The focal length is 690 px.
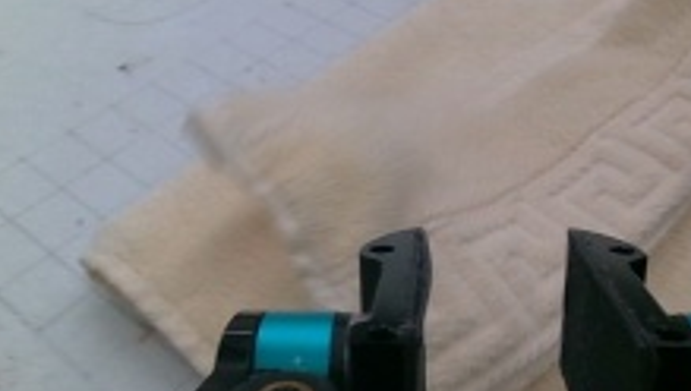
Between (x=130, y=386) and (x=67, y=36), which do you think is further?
(x=67, y=36)

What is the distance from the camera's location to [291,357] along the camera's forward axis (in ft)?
0.265

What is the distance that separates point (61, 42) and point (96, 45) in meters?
0.016

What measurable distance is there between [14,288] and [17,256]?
13 mm

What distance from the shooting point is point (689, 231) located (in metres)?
0.212

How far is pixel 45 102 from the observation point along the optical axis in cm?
29.1

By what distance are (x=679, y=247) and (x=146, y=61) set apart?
0.227 m

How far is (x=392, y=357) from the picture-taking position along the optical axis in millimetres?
74

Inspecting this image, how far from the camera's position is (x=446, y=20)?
30.0 cm

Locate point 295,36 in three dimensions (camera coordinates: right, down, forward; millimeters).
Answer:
(-21, -70, 318)

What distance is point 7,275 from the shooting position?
8.96 inches

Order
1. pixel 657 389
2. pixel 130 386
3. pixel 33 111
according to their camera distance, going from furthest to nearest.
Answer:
1. pixel 33 111
2. pixel 130 386
3. pixel 657 389

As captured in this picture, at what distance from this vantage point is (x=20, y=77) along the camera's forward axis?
304 millimetres

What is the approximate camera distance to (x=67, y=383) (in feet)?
0.649

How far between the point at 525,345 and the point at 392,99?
12.0 cm

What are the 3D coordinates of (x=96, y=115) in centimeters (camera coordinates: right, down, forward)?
(-9.6, -3.0, 28.3)

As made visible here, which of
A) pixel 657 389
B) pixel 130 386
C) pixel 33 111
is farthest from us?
pixel 33 111

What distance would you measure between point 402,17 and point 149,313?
17.4cm

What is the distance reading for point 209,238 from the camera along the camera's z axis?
0.706ft

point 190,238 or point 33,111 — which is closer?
point 190,238

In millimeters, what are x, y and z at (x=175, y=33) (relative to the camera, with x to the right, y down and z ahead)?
(-74, -72, 324)

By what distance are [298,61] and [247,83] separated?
2.6 cm

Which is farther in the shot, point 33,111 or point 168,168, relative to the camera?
point 33,111
